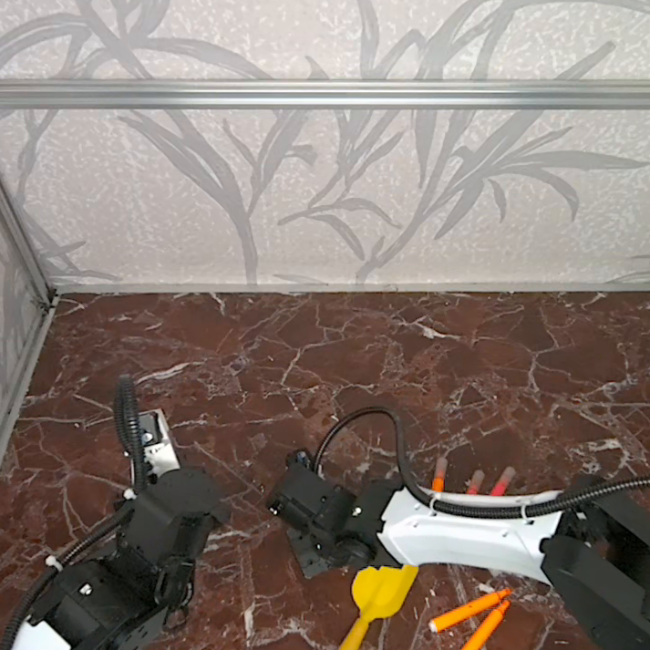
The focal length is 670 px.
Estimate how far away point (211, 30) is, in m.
0.917
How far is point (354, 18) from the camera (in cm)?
91.0
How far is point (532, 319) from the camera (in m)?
1.199
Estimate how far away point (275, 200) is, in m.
1.140
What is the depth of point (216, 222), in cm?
116.7
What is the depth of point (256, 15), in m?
0.907
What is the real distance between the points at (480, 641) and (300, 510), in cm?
31.6
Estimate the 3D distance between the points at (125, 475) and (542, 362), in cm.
70.0
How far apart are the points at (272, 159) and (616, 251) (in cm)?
65.0
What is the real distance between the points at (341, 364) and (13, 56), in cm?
66.4
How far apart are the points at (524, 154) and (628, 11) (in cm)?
24.0
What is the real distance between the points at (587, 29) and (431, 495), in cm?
70.2
